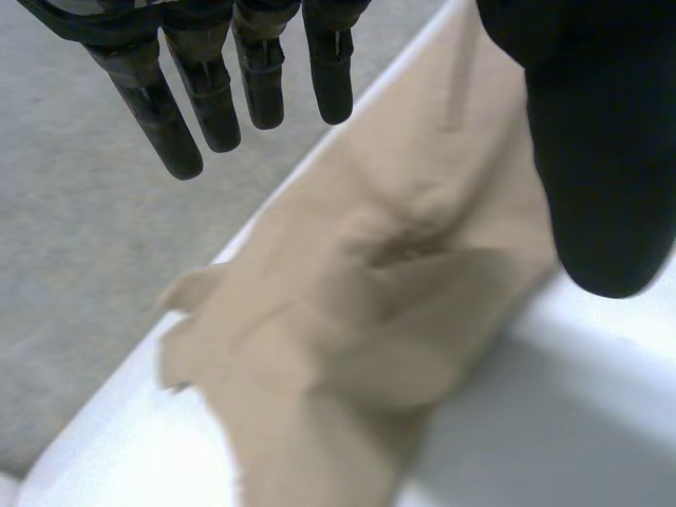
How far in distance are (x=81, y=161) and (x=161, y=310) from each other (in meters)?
0.243

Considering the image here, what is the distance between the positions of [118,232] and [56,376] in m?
0.228

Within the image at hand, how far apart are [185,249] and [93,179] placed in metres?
0.161

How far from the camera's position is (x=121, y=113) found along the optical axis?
587mm

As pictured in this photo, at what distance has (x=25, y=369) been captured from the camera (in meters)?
0.581

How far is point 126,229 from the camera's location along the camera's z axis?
611mm

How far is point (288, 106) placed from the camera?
694 millimetres

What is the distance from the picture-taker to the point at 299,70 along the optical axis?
2.275 feet

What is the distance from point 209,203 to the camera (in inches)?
25.95

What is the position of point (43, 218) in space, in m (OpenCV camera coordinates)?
(-0.405, -0.053, 0.564)

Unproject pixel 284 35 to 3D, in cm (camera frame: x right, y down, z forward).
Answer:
(-8.9, -36.3, 67.4)

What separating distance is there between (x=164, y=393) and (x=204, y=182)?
0.320 metres

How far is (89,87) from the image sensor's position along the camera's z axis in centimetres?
56.5

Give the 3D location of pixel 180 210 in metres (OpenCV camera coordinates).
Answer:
(-0.246, -0.072, 0.641)

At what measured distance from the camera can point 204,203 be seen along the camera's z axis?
2.152ft

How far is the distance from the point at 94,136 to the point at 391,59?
519 millimetres

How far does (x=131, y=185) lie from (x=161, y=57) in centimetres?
19.1

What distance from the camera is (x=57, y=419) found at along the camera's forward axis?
0.607 metres
